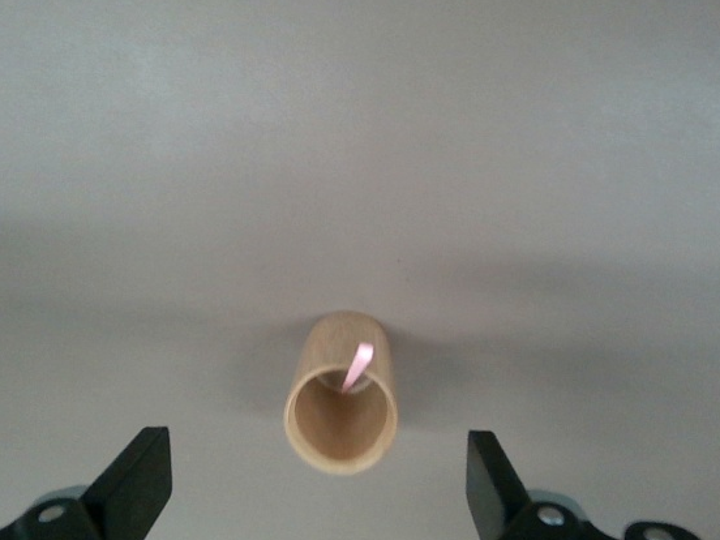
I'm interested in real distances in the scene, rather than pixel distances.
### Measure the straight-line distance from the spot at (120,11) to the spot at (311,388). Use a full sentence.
The spot at (311,388) lies at a distance from the spot at (120,11) of about 36cm.

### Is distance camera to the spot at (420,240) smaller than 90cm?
yes

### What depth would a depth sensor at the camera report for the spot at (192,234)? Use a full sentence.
The camera is separated from the spot at (192,234) by 46cm.

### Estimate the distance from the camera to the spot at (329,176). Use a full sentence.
The distance from the camera to the spot at (329,176) is 44cm.

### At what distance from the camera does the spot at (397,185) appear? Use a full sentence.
The depth of the spot at (397,185) is 44cm.

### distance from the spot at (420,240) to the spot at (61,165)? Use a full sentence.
distance from the spot at (420,240) to the spot at (61,165) is roughly 33cm

